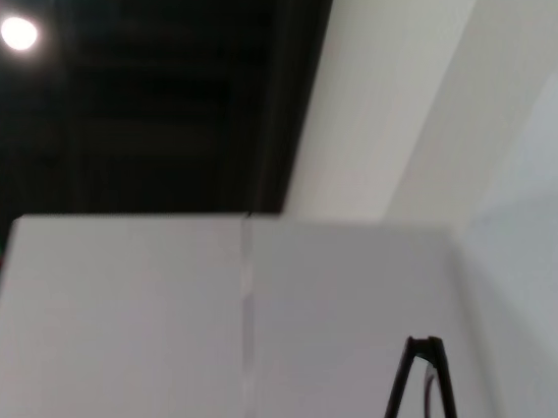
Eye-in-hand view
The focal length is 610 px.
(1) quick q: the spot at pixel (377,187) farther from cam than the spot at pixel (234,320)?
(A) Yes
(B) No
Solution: (A) Yes
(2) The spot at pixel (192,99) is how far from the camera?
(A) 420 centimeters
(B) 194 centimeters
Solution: (A) 420 centimeters
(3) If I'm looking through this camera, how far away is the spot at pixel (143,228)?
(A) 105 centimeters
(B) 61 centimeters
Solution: (A) 105 centimeters
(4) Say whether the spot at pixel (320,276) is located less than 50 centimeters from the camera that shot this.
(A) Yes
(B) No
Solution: (B) No
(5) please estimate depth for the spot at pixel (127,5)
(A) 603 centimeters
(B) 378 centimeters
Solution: (B) 378 centimeters
